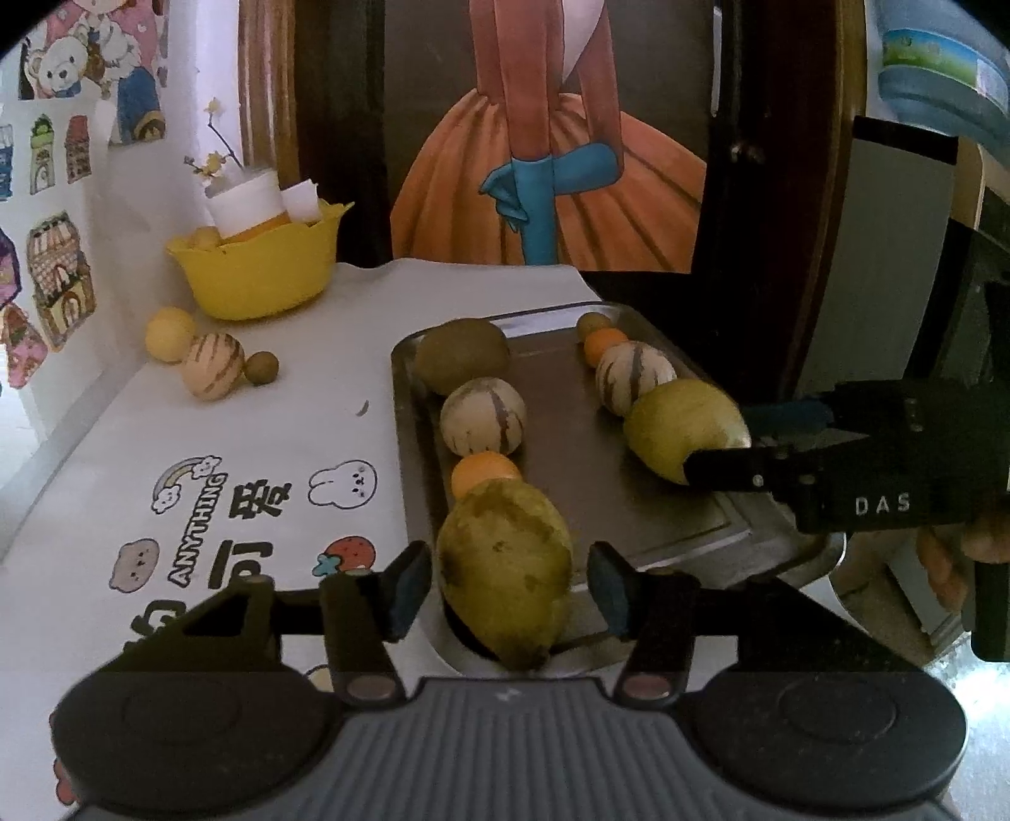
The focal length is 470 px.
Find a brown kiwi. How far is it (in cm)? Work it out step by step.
Pixel: (461, 353)
Opposite edges: (413, 371), (506, 337)
Apparent span = sqrt((506 - 413)**2 + (371 - 337)**2) = 99 px
True span ~ 6.4 cm
Distance from the camera = focal length * true span / apparent span = 470 * 6.4 / 99 = 30.4 cm
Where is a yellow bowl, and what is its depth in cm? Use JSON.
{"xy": [262, 265], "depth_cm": 37.9}
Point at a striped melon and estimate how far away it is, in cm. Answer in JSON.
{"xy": [211, 372], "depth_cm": 29.3}
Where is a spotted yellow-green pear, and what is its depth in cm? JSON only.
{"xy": [505, 565], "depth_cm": 14.4}
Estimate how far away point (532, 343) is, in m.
0.370
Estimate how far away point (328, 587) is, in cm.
9.4
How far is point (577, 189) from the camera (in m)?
0.747
